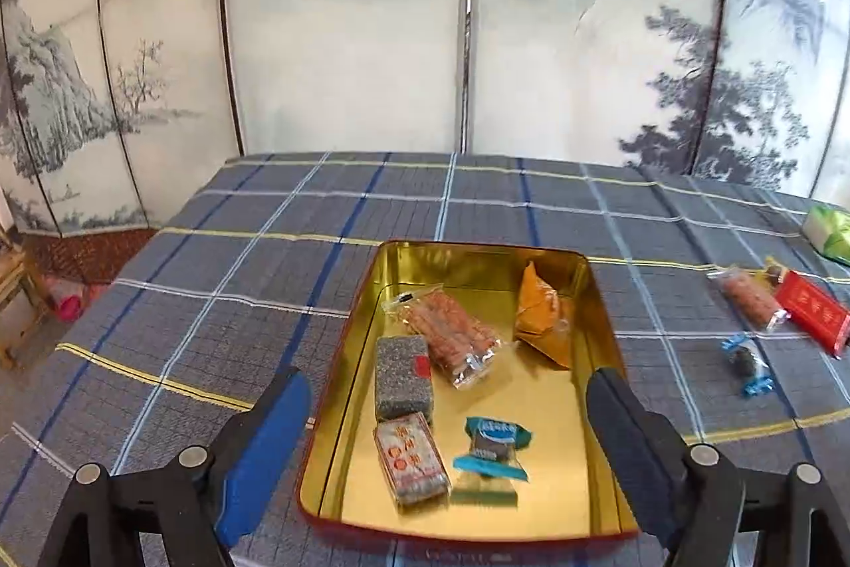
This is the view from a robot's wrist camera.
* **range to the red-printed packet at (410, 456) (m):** 0.211
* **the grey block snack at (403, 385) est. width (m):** 0.036
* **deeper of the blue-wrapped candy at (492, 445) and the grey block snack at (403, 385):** grey block snack
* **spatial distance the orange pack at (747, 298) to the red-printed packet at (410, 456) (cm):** 36.7
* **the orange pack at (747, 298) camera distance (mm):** 344
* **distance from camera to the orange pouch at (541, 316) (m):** 0.302
